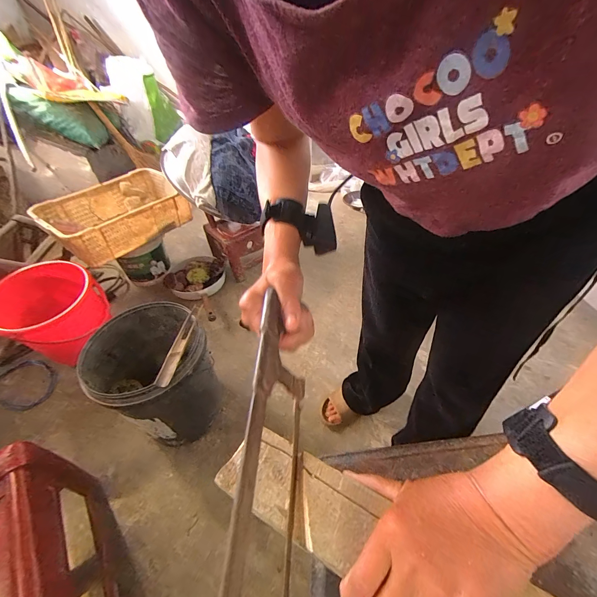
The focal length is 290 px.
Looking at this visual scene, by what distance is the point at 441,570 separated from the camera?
0.607ft

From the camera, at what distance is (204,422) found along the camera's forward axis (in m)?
0.943

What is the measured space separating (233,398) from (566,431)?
965 mm

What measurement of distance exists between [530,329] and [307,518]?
435 mm

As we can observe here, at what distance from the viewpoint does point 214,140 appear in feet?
3.814

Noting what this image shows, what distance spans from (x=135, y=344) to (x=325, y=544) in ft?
2.758

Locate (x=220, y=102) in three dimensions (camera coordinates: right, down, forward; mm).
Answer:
(-70, -176, 261)

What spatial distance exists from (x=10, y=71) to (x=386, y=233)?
2.061 m

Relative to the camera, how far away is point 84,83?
1.729 metres

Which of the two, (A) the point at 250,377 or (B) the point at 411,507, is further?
(A) the point at 250,377

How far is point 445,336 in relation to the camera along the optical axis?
0.550m

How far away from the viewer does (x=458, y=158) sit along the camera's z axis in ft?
0.633

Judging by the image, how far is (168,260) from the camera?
1.462 metres

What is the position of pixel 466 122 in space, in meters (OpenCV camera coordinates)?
(0.099, -0.104, 0.170)

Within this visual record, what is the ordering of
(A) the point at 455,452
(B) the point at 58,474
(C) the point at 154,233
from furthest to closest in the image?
(C) the point at 154,233 → (B) the point at 58,474 → (A) the point at 455,452

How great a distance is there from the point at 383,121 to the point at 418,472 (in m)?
0.305

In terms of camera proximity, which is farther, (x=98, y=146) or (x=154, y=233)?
(x=98, y=146)

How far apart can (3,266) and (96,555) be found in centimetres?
113.3

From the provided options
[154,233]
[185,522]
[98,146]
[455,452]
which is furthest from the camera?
[98,146]

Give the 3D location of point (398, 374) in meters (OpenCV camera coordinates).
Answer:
(0.266, 0.203, 0.772)

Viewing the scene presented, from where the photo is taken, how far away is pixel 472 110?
165 millimetres

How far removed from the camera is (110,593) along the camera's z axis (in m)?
0.659
